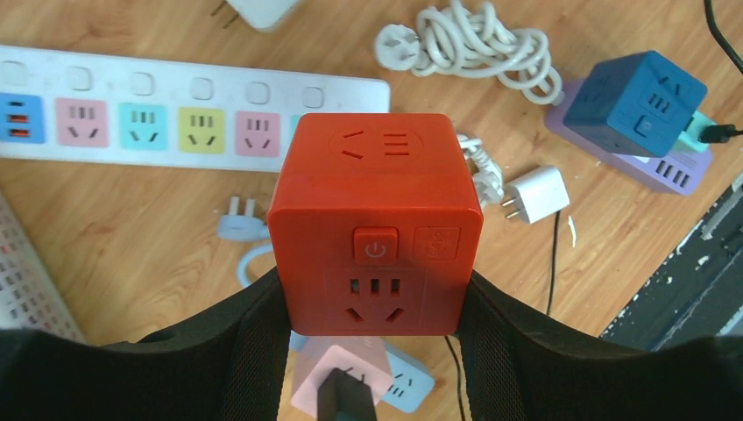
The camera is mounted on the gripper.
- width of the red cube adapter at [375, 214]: 0.057 m.
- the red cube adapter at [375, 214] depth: 0.098 m.
